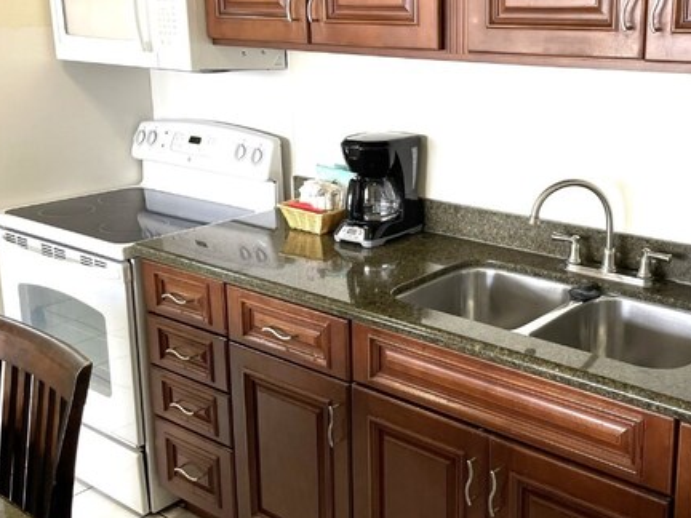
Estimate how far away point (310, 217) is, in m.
2.572
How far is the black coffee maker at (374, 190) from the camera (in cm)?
248.3
